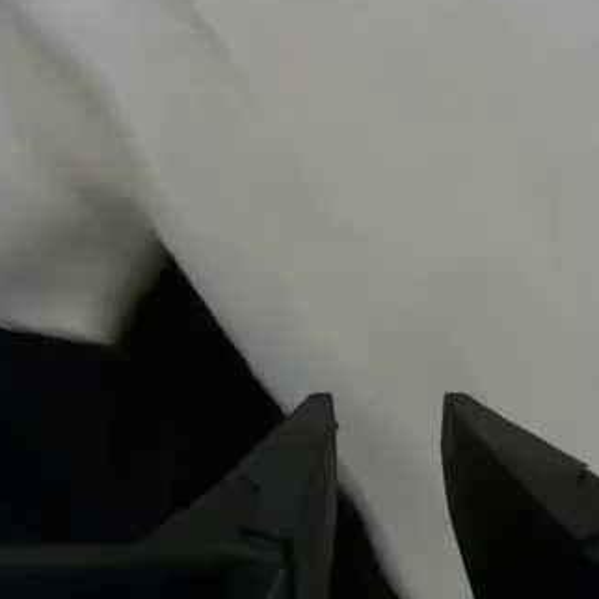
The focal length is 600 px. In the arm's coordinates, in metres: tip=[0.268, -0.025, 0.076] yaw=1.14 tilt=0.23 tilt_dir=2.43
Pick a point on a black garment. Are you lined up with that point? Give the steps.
Black garment: at (25, 460)
Going straight down, the gripper lands at: (359, 339)
Gap right in the image ≈ -0.108 m
Gap up in the image ≈ -0.039 m
Image right, in the arm's axes = (cos(yaw), sin(yaw)) = (cos(1.14), sin(1.14)) = (0.418, 0.909)
Image up, in the arm's axes = (-sin(yaw), cos(yaw)) = (-0.909, 0.418)
Move = gap right × image right + gap up × image up = -0.108 × (0.418, 0.909) + (-0.039) × (-0.909, 0.418) = (-0.010, -0.114) m
New position = tip + move = (0.268, -0.025) + (-0.010, -0.114) = (0.258, -0.139) m
Distance to move = √((-0.010)² + (-0.114)²) = 0.114 m
Lined up (within 0.02 m)? 0.114 ≥ 0.02, so no
